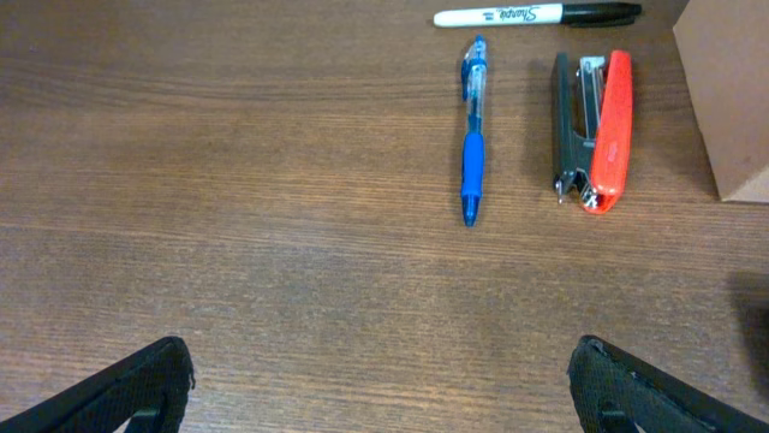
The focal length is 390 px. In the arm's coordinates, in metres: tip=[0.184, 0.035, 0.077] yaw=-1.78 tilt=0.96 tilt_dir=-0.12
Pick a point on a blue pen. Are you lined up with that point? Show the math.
Blue pen: pixel (474, 65)
Where the gripper would land if lowered straight down: (407, 389)
Gap right in the image ~ 0.046 m
Gap up in the image ~ 0.191 m
Image right, in the arm's axes = (cos(yaw), sin(yaw)) = (cos(-1.78), sin(-1.78)) = (-0.208, -0.978)
Image up, in the arm's axes = (-sin(yaw), cos(yaw)) = (0.978, -0.208)
Move = gap right * image right + gap up * image up = 0.046 * (-0.208, -0.978) + 0.191 * (0.978, -0.208) = (0.177, -0.085) m
New position = tip + move = (0.184, 0.035) + (0.177, -0.085) = (0.361, -0.050) m
Distance to move = sqrt(0.177**2 + (-0.085)**2) = 0.196 m
Lined up (within 0.02 m)? 0.196 >= 0.02, so no
